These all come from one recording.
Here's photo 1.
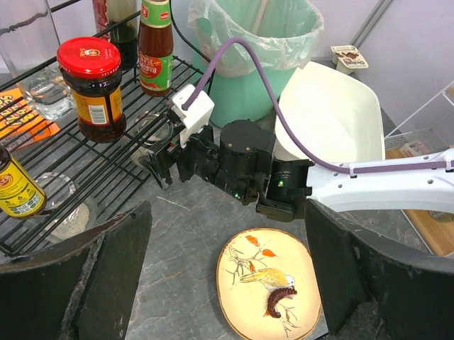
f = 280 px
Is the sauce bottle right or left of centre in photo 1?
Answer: left
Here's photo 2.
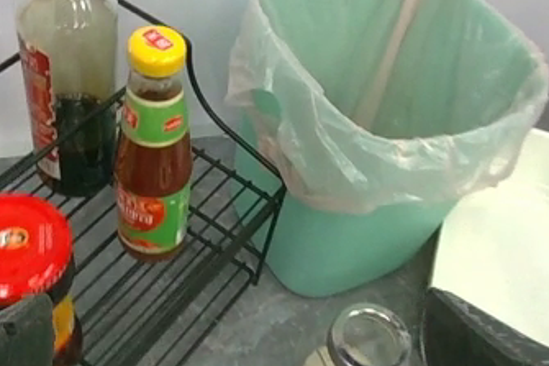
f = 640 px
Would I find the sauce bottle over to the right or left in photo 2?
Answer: left
